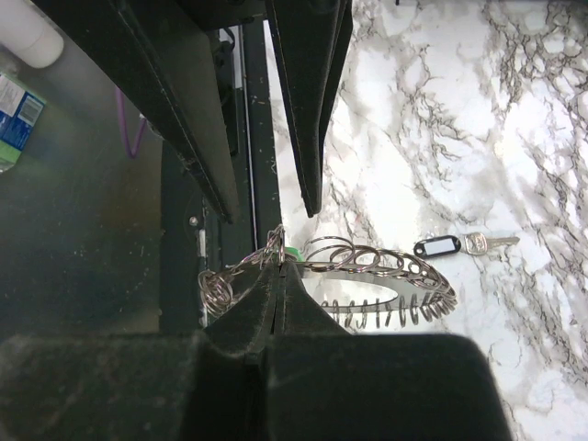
what is distance of the spot at pixel <324, 324> to the camera
Use inches. No need to be exact.
Answer:
3 inches.
The spot at pixel <160, 139>: how much farther than the spot at pixel <534, 154> in inches? No need to be exact.
Answer:
5 inches.
ok so the spot at pixel <459, 298> and the spot at pixel <413, 96>, which one is further away from the camera in this shot
Answer:
The spot at pixel <413, 96>.
Tell me whether the spot at pixel <492, 323> is closer to the camera than the spot at pixel <37, 50>. Reply YES or NO.
Answer:
YES.
